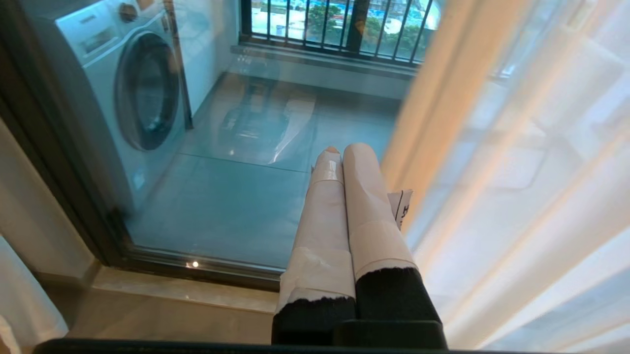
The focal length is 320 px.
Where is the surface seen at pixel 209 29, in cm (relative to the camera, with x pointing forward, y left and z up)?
(57.3, 19.9, 27.3)

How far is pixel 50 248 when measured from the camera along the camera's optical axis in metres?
0.89

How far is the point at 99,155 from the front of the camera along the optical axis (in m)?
0.82

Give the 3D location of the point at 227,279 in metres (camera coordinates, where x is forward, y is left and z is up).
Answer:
(1.173, 0.342, -0.374)

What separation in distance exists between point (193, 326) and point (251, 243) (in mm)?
360

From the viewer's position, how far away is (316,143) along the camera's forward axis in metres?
0.73

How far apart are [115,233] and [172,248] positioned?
0.634ft

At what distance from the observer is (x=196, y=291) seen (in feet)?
3.80

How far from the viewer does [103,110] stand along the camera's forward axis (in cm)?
72.2

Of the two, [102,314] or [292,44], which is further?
[102,314]

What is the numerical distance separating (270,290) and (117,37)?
0.92m

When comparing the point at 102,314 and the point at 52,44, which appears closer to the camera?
the point at 52,44

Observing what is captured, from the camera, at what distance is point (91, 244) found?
1.00m

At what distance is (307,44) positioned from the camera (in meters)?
0.58

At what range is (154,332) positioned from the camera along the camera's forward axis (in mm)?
1049

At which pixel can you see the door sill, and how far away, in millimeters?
(177,290), 1156 millimeters

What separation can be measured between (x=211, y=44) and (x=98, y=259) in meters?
0.92
